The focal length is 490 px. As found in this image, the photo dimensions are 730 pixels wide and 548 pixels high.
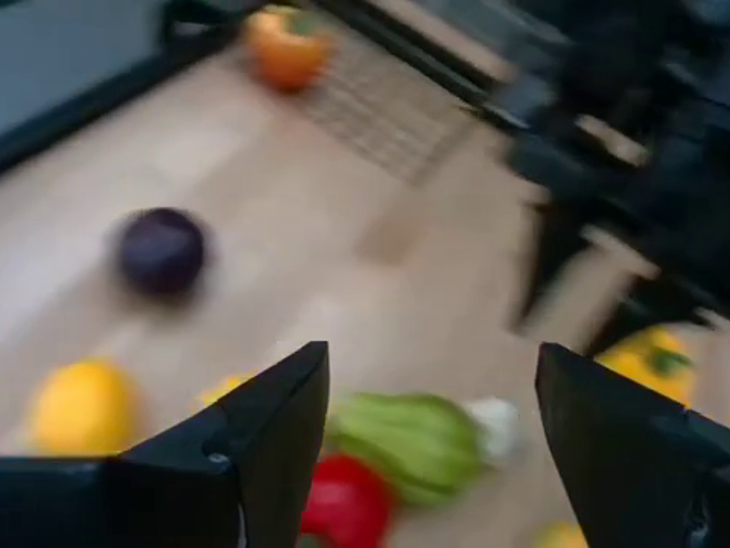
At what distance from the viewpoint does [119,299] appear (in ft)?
1.14

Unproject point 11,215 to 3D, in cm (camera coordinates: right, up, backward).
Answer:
(-25.3, 4.2, -35.6)

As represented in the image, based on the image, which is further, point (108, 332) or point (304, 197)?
point (304, 197)

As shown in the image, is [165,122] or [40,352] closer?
[40,352]

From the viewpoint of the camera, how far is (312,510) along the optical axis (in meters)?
0.26

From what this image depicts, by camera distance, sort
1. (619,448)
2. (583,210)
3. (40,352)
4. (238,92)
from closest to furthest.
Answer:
(619,448), (583,210), (40,352), (238,92)

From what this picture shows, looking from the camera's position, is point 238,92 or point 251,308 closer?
point 251,308

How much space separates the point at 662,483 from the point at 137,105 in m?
0.49

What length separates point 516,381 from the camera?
1.392ft

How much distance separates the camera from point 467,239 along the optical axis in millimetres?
500

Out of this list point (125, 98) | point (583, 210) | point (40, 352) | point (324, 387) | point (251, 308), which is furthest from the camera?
point (125, 98)

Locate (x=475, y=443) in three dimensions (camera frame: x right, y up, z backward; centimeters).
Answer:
(7.3, -11.3, -32.3)

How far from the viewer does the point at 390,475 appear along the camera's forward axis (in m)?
0.31

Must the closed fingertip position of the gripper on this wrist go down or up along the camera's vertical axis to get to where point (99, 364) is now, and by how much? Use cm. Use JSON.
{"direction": "down", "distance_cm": 3.2}

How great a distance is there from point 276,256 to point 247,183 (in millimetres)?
80

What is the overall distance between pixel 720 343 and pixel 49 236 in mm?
671

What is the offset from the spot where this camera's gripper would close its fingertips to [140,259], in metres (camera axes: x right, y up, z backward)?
(-0.158, 0.029, -0.212)

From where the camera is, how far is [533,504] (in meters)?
0.37

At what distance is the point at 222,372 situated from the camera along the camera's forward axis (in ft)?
1.13

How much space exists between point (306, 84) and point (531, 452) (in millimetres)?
425

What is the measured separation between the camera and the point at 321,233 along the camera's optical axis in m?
0.44

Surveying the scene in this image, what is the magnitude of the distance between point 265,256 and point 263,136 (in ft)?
0.47

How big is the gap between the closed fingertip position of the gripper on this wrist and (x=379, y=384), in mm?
278

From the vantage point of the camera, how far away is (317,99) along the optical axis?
0.54 m

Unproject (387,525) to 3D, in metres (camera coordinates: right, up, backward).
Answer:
(0.013, -0.143, -0.276)

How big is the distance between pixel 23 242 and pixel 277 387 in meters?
0.35

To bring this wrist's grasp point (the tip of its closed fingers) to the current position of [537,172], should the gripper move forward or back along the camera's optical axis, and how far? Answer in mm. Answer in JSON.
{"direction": "forward", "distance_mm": 133}
